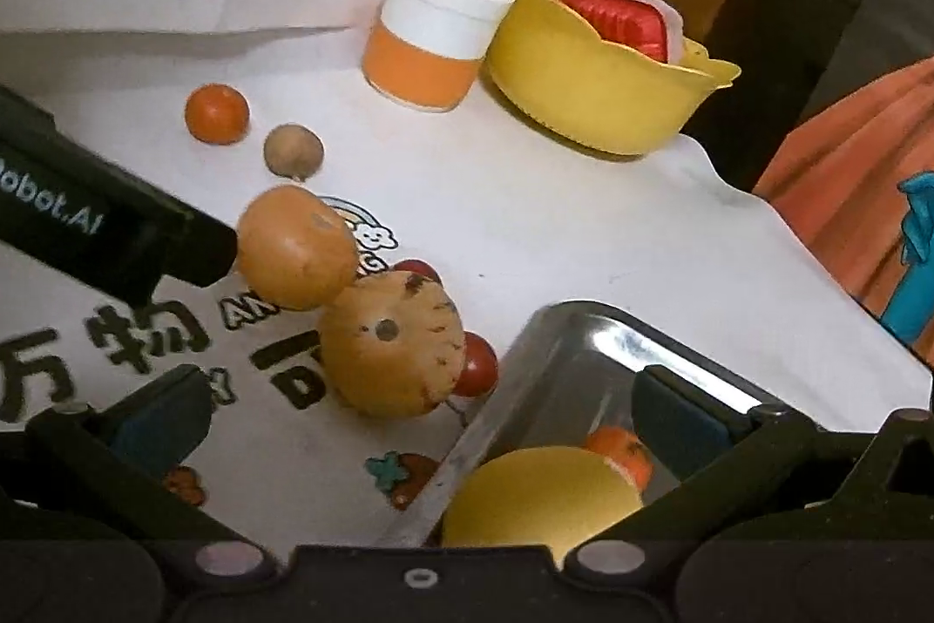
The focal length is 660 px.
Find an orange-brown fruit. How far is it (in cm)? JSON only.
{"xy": [392, 335], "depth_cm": 20.4}
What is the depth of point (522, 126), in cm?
48.4
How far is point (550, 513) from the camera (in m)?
0.15
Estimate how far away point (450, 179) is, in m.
0.38
